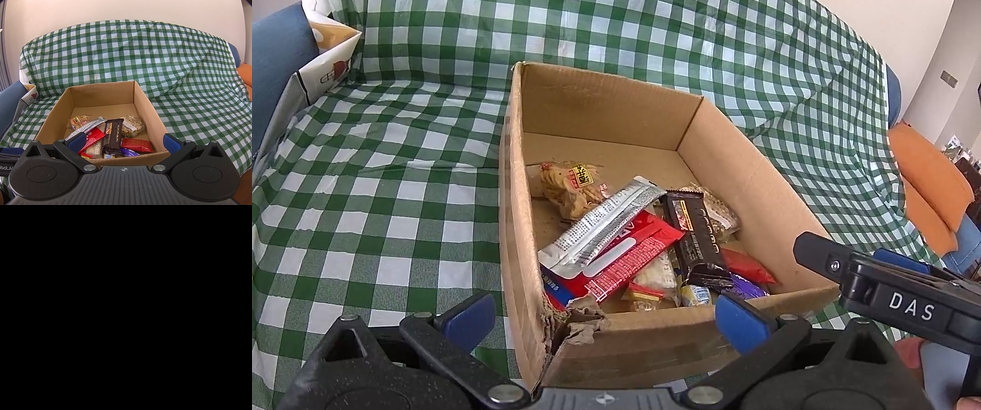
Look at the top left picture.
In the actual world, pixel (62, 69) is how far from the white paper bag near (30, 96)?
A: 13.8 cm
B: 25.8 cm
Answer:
B: 25.8 cm
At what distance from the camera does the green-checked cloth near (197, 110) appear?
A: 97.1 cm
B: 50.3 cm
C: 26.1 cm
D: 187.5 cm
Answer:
B: 50.3 cm
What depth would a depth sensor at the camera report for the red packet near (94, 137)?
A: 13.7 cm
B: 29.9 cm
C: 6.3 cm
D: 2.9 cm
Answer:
B: 29.9 cm
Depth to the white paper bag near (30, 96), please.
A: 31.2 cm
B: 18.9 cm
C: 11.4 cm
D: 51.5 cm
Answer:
D: 51.5 cm
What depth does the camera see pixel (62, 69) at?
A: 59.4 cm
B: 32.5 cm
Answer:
A: 59.4 cm
